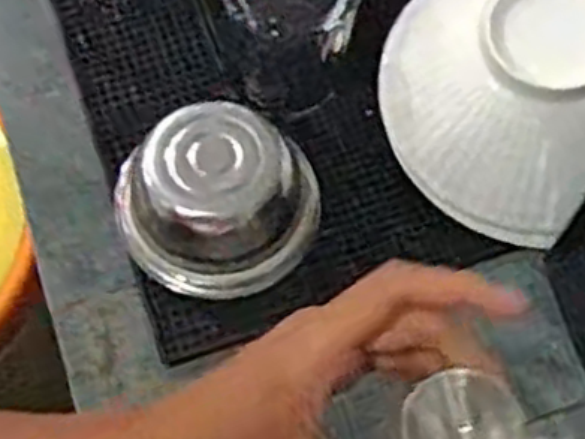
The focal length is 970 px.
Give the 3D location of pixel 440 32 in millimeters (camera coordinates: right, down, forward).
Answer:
(90, -115, 601)

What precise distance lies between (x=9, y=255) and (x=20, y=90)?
0.509 feet

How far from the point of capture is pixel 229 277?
0.586 metres

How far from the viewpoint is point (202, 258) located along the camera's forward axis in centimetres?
58.4

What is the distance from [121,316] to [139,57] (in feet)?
0.583

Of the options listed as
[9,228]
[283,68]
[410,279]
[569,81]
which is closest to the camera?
[410,279]

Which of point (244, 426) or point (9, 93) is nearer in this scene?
point (244, 426)

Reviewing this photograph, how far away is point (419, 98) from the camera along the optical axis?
1.989 feet

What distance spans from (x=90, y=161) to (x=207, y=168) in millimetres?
109

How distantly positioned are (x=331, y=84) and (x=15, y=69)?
0.220 meters

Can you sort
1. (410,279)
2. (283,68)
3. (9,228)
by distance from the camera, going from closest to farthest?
(410,279)
(283,68)
(9,228)

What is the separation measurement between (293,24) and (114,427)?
12.88 inches

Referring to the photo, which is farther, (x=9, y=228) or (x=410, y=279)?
(x=9, y=228)

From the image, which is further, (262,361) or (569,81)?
(569,81)

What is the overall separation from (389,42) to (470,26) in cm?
6.5

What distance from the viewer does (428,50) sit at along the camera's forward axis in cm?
60.4

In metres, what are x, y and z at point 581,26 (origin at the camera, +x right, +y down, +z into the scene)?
(0.162, -0.109, 0.558)

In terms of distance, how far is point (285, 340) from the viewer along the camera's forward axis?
34.4cm

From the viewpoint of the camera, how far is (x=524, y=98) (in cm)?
57.6

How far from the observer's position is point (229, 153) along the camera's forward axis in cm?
57.1

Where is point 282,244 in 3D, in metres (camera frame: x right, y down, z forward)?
(-0.007, 0.015, 0.585)

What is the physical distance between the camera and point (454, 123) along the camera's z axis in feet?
1.962

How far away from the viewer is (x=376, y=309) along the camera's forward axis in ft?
1.108
